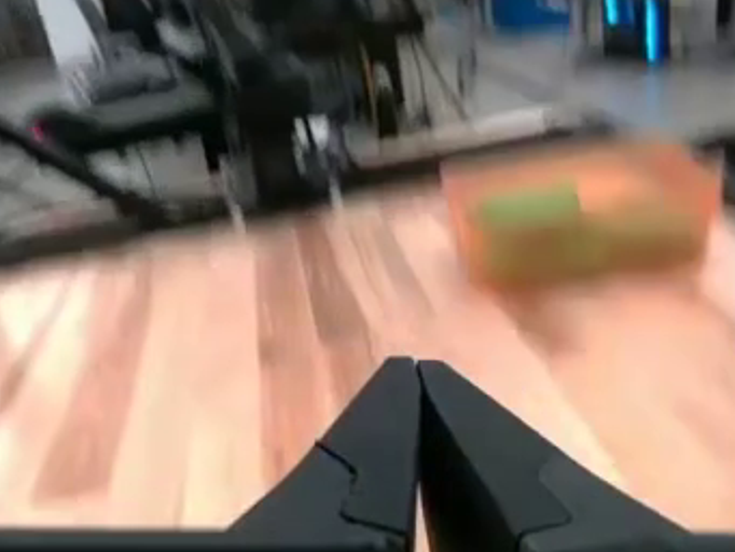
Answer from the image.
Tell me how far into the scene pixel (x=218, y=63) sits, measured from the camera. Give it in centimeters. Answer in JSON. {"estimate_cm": 69.1}
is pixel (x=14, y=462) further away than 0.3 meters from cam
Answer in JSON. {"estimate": true}
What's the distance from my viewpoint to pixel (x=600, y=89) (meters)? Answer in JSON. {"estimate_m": 3.807}
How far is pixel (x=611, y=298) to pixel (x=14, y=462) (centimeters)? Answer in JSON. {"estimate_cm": 40.6}
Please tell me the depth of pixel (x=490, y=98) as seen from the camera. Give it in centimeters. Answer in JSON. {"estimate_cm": 395.1}
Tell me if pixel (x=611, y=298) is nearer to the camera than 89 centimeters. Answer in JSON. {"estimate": true}
